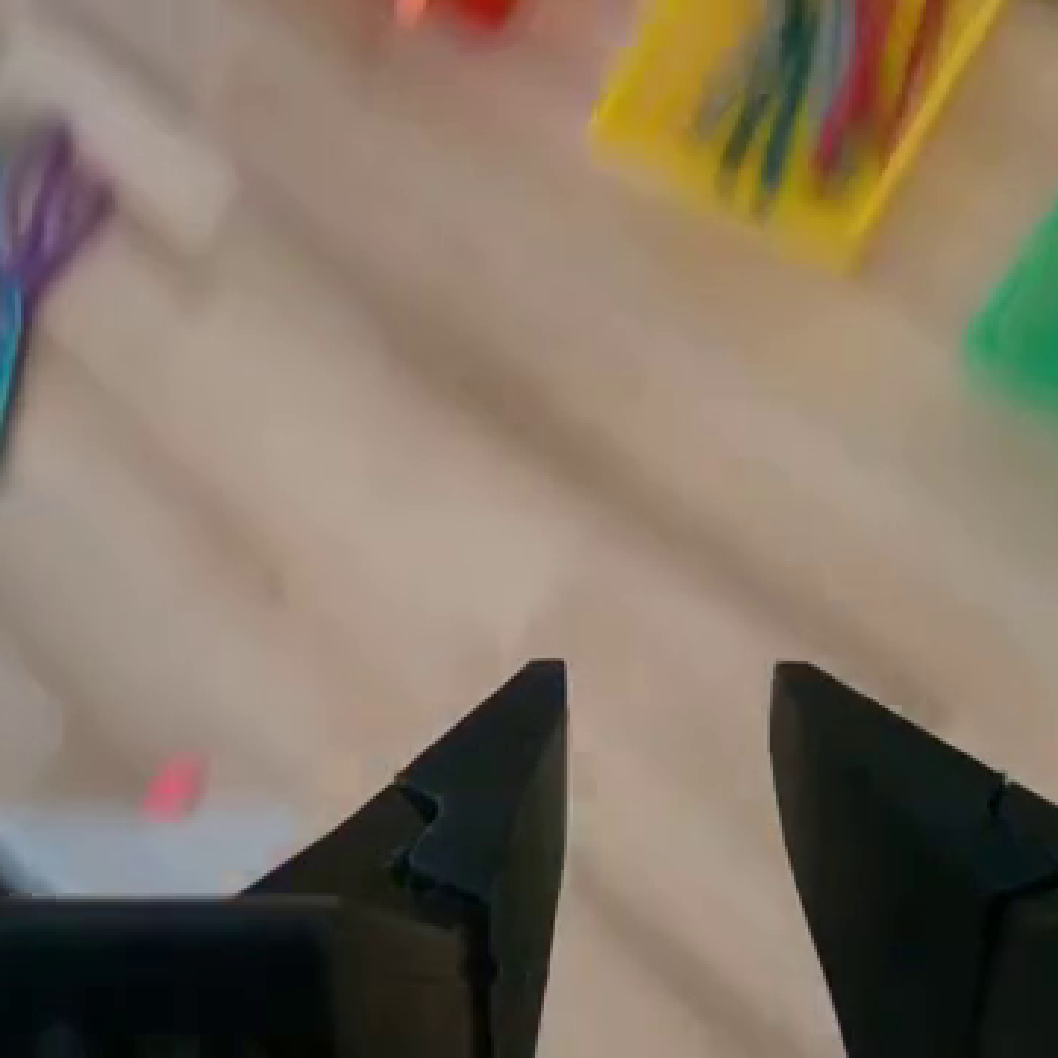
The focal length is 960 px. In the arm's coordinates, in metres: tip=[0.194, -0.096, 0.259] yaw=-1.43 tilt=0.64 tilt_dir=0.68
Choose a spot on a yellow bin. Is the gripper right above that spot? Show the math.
Yellow bin: pixel (627, 130)
Where the gripper would land: (875, 704)
Offset right in the picture ≈ -0.076 m
Offset up in the picture ≈ 0.217 m
Picture right, in the arm's axes = (cos(yaw), sin(yaw)) = (cos(-1.43), sin(-1.43)) = (0.140, -0.990)
Picture up, in the arm's axes = (-sin(yaw), cos(yaw)) = (0.990, 0.140)
Move = offset right · picture right + offset up · picture up = -0.076 · (0.140, -0.990) + 0.217 · (0.990, 0.140) = (0.204, 0.106) m
New position = tip + move = (0.194, -0.096) + (0.204, 0.106) = (0.398, 0.010) m
Length of the move = √(0.204² + 0.106²) = 0.230 m
Lined up (within 0.02 m)? 0.230 ≥ 0.02, so no
